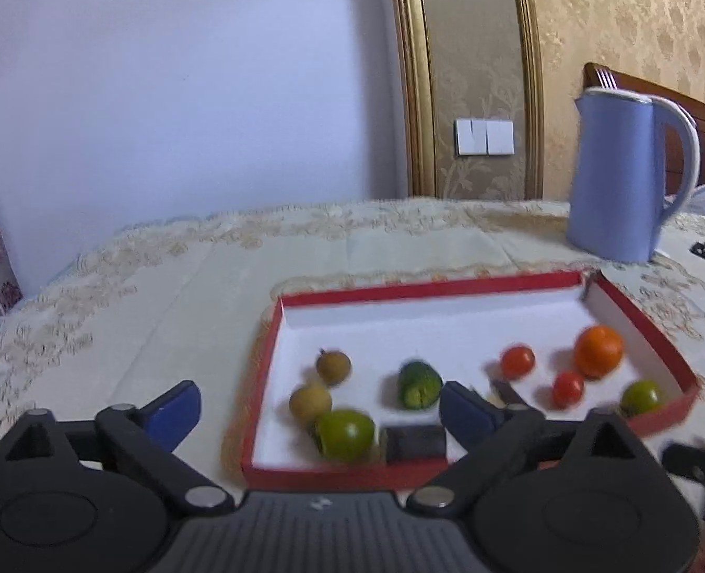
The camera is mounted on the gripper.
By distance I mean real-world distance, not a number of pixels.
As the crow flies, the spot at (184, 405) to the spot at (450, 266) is 15.3 inches.
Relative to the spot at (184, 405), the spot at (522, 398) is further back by 5.5 inches.
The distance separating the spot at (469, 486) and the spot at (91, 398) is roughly 12.9 inches.
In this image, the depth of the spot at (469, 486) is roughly 2.5 inches.
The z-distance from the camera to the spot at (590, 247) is 18.8 inches.
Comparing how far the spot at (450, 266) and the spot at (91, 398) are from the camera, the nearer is the spot at (91, 398).
